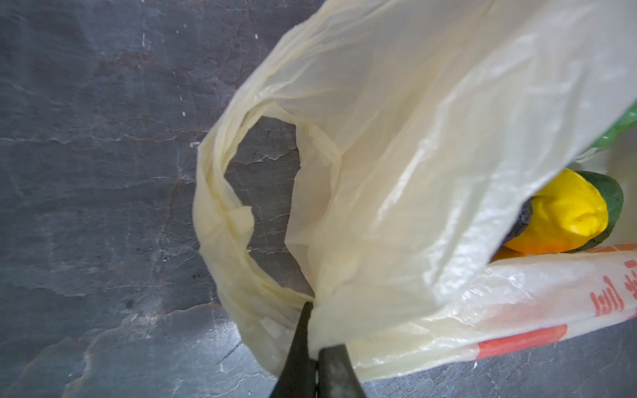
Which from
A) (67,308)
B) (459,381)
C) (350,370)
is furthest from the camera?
(459,381)

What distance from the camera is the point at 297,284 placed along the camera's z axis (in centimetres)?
13.3

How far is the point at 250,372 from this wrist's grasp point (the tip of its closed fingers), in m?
0.064

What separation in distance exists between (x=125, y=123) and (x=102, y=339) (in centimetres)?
9.2

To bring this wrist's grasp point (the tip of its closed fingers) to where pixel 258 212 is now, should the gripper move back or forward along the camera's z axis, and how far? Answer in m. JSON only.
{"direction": "forward", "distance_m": 0.031}

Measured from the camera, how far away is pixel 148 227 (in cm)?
10.7

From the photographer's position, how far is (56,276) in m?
0.095

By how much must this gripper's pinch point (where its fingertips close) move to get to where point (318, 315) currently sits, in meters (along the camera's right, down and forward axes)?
(0.001, -0.007, -0.011)

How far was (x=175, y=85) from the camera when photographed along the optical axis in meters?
0.111

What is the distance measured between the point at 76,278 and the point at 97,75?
0.277 feet

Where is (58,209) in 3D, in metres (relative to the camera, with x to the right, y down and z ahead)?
(-0.111, 0.008, 0.095)

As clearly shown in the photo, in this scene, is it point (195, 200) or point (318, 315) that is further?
point (195, 200)

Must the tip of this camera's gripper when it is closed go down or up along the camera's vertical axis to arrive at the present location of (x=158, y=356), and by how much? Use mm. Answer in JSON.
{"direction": "down", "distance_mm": 25}

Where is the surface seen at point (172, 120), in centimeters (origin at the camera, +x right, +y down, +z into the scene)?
(-7.2, -3.2, 11.0)

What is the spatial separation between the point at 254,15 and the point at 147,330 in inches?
6.34

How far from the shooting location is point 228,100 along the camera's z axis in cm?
12.0

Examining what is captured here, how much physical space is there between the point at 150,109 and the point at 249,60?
55 mm

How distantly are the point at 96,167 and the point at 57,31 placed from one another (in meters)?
0.055

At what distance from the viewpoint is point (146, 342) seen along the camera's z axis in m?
0.106

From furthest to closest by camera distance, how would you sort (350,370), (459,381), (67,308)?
(459,381), (67,308), (350,370)

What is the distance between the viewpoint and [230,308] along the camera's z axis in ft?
0.375

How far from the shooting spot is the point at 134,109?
10.5cm

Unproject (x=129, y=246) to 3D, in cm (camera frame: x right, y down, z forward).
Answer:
(-8.8, 2.5, 10.4)

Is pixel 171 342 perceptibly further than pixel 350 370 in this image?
Yes

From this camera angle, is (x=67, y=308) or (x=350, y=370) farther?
(x=67, y=308)

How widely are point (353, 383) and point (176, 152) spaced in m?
0.116

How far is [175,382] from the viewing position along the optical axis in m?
0.110
